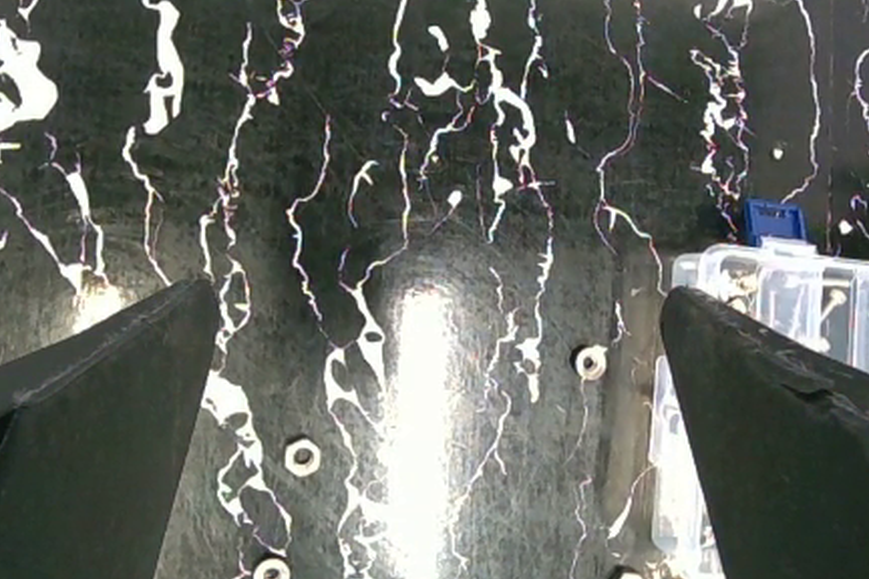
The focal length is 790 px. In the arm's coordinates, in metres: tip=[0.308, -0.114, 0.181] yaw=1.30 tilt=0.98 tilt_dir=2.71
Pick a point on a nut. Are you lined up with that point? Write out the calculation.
Nut: at (300, 451)
Spot straight below the gripper: (347, 295)
Offset right in the image ≈ -0.016 m
Offset up in the image ≈ -0.062 m
Image right, in the arm's axes = (cos(yaw), sin(yaw)) = (cos(1.30), sin(1.30)) = (0.267, 0.964)
Image up, in the arm's axes = (-sin(yaw), cos(yaw)) = (-0.964, 0.267)
Move = offset right × image right + offset up × image up = -0.016 × (0.267, 0.964) + (-0.062) × (-0.964, 0.267) = (0.055, -0.032) m
Target = tip + move = (0.308, -0.114) + (0.055, -0.032) = (0.363, -0.146) m
Length of the move = √(0.055² + (-0.032)²) = 0.064 m
Lined up (within 0.02 m)? 0.064 ≥ 0.02, so no
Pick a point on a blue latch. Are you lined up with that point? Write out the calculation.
Blue latch: at (771, 220)
Spot straight below the gripper: (347, 295)
Offset right in the image ≈ 0.180 m
Offset up in the image ≈ 0.033 m
Image right, in the arm's axes = (cos(yaw), sin(yaw)) = (cos(1.30), sin(1.30)) = (0.267, 0.964)
Image up, in the arm's axes = (-sin(yaw), cos(yaw)) = (-0.964, 0.267)
Move = offset right × image right + offset up × image up = 0.180 × (0.267, 0.964) + 0.033 × (-0.964, 0.267) = (0.016, 0.182) m
Target = tip + move = (0.308, -0.114) + (0.016, 0.182) = (0.324, 0.068) m
Length of the move = √(0.016² + 0.182²) = 0.183 m
Lined up (within 0.02 m)? 0.183 ≥ 0.02, so no
